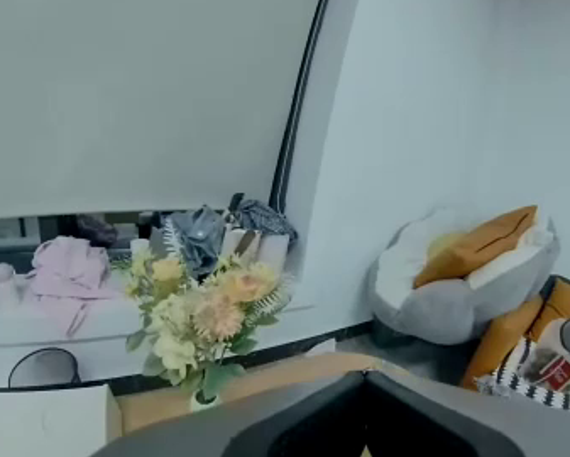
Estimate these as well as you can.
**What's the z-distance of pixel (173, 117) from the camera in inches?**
approx. 34.8 in

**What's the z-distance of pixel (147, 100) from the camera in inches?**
approx. 32.6 in

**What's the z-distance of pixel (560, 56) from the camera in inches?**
approx. 27.6 in

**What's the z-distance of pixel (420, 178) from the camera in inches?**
approx. 44.8 in

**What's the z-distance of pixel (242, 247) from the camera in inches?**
approx. 34.6 in

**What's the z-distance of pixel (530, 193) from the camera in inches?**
approx. 35.7 in

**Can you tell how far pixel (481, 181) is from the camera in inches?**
approx. 45.6 in

